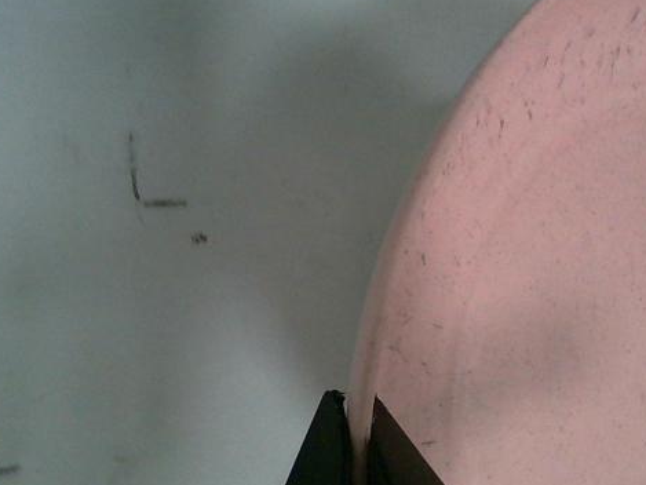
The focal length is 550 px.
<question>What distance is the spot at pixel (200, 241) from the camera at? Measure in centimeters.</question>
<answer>It's roughly 20.6 cm from the lens.</answer>
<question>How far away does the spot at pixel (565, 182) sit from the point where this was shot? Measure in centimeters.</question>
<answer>The spot at pixel (565, 182) sits about 14.0 cm away.</answer>
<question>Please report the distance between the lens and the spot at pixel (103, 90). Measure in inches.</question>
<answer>About 8.2 in.</answer>
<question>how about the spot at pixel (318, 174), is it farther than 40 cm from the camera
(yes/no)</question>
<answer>no</answer>
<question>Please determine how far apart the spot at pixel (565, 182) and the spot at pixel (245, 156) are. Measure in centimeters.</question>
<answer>Close to 12.2 cm.</answer>
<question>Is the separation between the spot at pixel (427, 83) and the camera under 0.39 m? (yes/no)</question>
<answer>yes</answer>
